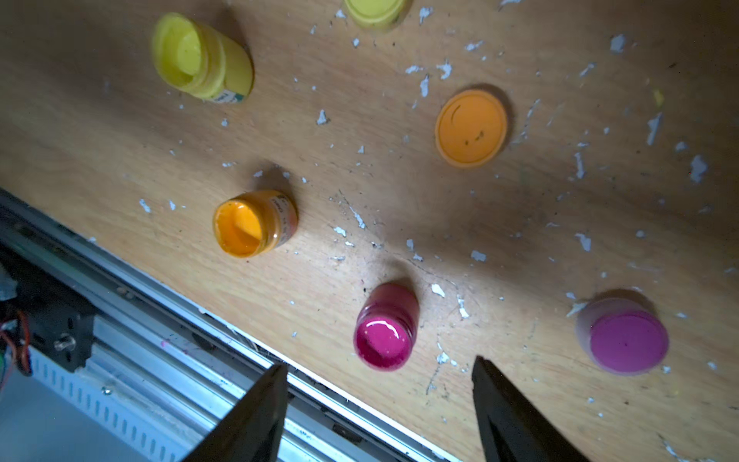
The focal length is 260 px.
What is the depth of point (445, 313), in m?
0.15
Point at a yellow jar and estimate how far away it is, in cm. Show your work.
Location: (255, 220)
Opposite edges: (245, 193), (265, 251)
Span in the image = √((265 − 245)² + (251 − 193)²) = 61 px
Physical span ≈ 3.1 cm
Depth = focal length × physical span / span in the image = 260 × 3.1 / 61 = 13.2 cm
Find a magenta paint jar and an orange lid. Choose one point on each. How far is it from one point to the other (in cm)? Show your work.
Magenta paint jar: pixel (386, 329), depth ≈ 13.0 cm
Orange lid: pixel (473, 118), depth ≈ 11.9 cm
Difference across the image ≈ 10.3 cm
Depth difference = 13.0 − 11.9 = 1.1 cm
Total distance = √(difference across the image² + depth difference²) = √(10.3² + 1.1²) = 10.4 cm
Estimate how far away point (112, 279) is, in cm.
23.9
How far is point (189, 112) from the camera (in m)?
0.17
